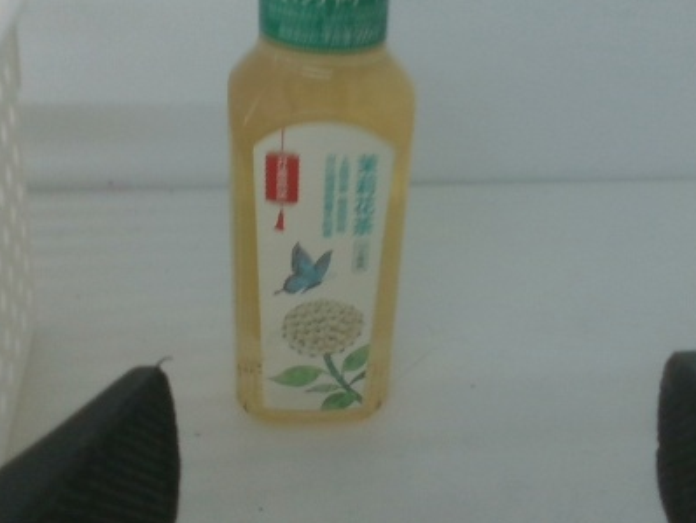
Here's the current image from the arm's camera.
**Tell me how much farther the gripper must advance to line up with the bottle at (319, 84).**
13.3cm.

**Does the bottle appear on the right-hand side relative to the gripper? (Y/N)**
N.

